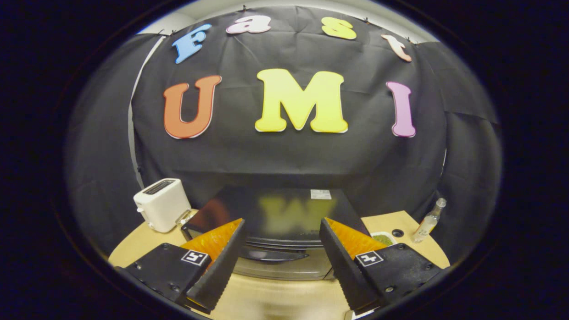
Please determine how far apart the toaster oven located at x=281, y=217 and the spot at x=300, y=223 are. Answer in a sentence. The distance is about 1.6 inches.
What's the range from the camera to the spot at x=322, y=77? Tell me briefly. Roughly 20.1 inches from the viewpoint.
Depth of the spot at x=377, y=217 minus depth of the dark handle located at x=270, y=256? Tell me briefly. Roughly 12.1 inches.
